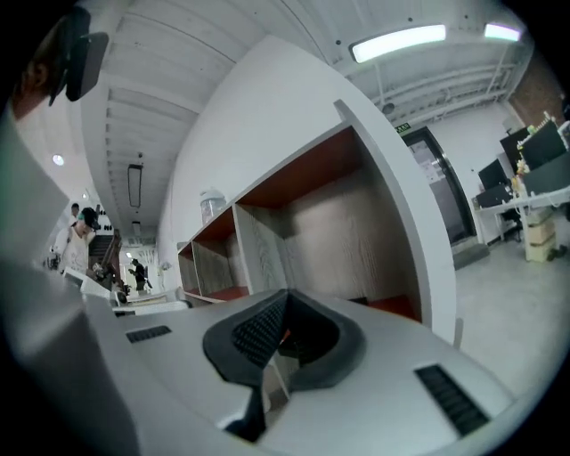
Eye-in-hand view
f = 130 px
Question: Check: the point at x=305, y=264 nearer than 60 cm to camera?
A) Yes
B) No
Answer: A

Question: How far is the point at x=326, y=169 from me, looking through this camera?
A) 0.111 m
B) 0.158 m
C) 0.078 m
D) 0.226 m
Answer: D

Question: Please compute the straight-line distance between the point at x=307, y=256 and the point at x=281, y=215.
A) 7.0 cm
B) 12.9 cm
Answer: B

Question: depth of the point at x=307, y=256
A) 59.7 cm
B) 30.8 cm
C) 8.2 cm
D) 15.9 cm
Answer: B

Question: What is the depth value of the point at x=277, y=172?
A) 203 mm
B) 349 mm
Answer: A

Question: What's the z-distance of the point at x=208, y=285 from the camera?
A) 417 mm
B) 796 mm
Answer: A

